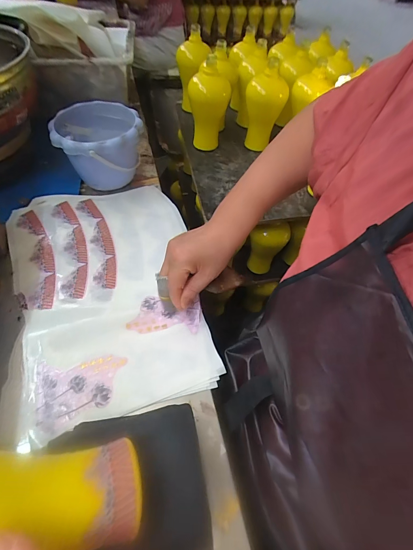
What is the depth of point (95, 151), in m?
0.51
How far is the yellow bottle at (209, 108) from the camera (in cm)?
78.4
